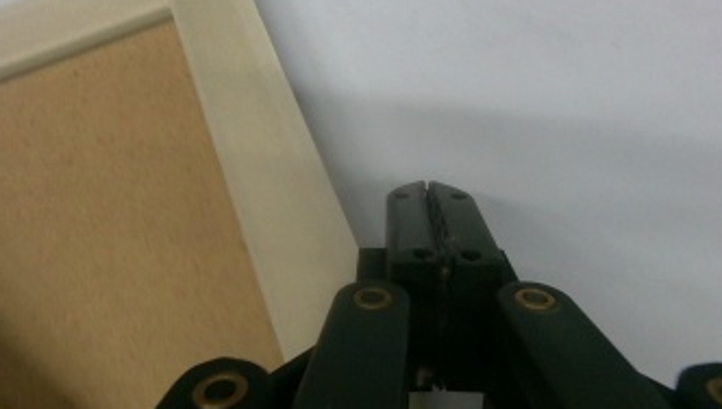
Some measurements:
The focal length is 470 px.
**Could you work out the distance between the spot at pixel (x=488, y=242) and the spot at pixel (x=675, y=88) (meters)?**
It's about 0.094 meters.

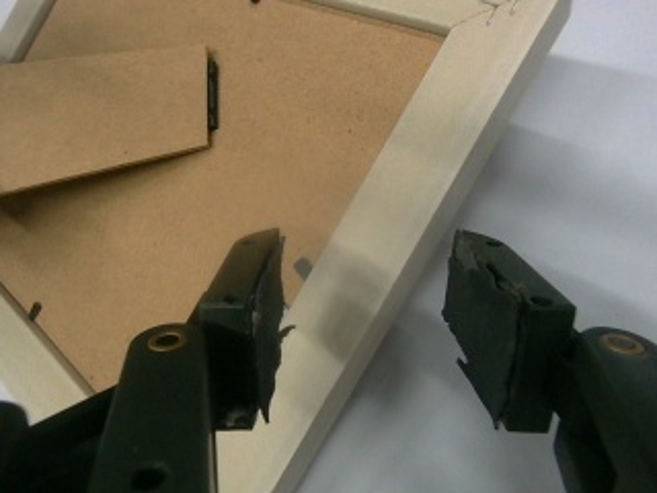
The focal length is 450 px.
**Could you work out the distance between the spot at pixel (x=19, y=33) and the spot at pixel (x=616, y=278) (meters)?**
It's about 0.313 meters.

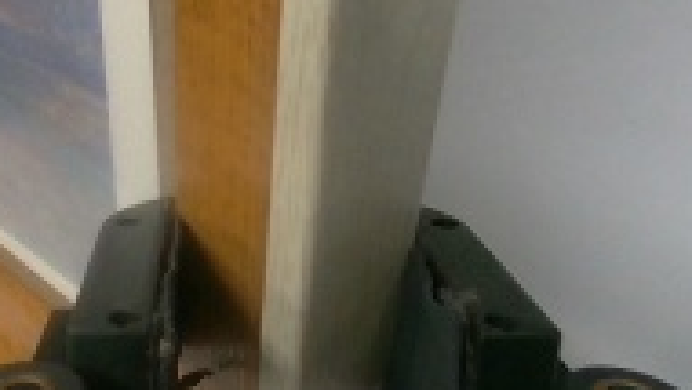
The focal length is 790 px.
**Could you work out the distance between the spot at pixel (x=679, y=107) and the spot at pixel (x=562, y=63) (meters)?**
It's about 0.027 meters.

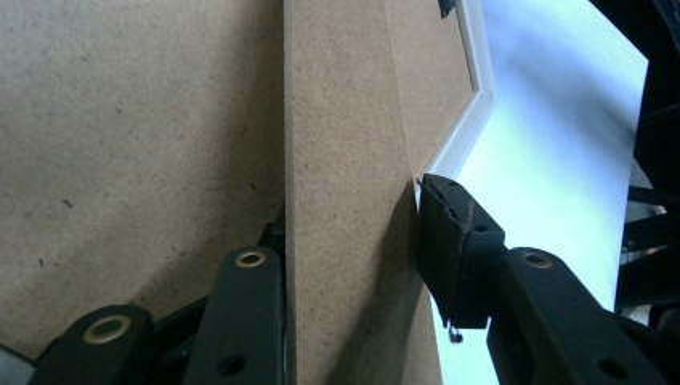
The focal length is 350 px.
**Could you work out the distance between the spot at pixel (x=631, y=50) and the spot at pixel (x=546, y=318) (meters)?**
It's about 0.458 meters.

